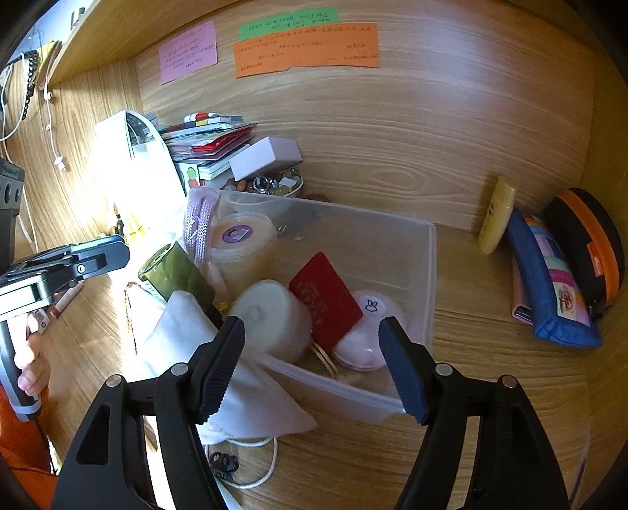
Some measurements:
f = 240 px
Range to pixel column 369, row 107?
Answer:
Close to 10.1 in.
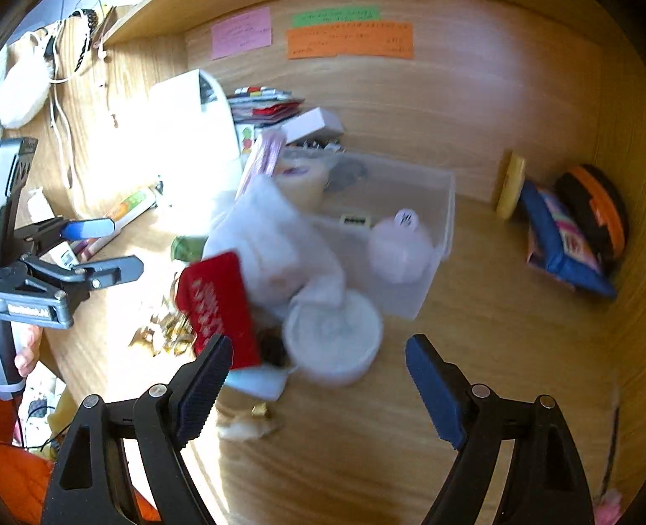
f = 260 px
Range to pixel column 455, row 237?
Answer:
Close to 11.2 in.
